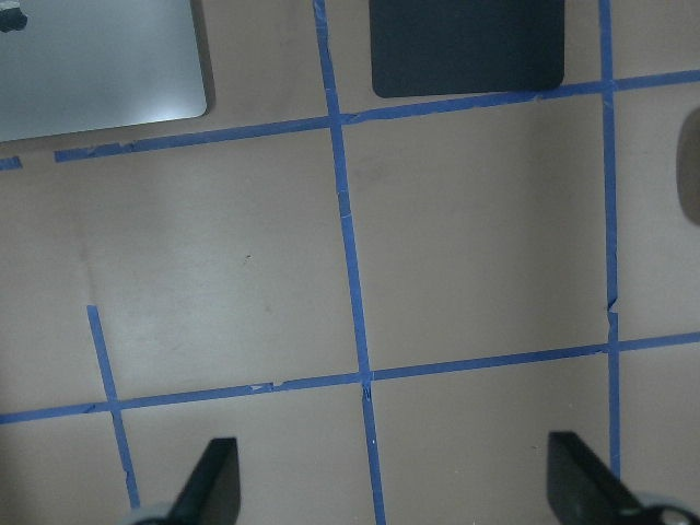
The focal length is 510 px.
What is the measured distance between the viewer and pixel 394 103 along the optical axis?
0.439 meters

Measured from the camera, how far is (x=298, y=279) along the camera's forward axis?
1.532ft

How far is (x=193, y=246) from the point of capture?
0.460 metres

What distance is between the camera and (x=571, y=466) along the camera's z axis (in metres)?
0.129

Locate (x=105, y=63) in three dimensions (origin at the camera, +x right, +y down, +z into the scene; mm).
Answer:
(-211, -164, 423)

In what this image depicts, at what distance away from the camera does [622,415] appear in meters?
0.495

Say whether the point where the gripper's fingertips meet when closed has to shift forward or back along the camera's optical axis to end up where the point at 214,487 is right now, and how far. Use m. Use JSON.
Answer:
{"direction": "back", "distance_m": 0.038}

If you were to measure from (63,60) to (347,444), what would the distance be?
1.409 ft

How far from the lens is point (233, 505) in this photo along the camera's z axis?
0.455 ft

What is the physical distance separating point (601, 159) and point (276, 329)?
0.333 meters

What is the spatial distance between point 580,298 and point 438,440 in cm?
19.4

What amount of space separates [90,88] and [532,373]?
47.4 centimetres

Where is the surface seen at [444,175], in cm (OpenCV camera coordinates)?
(7.8, -7.4, 45.1)

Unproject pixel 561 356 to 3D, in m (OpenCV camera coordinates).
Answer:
(0.196, 0.093, 0.483)

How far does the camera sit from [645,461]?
50.5 centimetres

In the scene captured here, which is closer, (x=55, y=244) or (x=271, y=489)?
(x=55, y=244)

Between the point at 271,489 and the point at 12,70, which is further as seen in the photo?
the point at 271,489

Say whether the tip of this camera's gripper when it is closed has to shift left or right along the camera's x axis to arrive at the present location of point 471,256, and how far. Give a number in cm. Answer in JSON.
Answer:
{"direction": "right", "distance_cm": 9.5}

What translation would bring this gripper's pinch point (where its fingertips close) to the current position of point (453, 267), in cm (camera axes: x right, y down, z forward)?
(7.8, -5.2, 30.7)

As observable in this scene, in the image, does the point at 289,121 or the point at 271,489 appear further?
the point at 271,489

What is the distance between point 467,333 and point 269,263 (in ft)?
0.645

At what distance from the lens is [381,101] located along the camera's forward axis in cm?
43.8

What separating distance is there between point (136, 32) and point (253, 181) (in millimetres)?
153

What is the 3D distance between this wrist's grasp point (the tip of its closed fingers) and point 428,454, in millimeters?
372

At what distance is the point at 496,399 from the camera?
19.35 inches
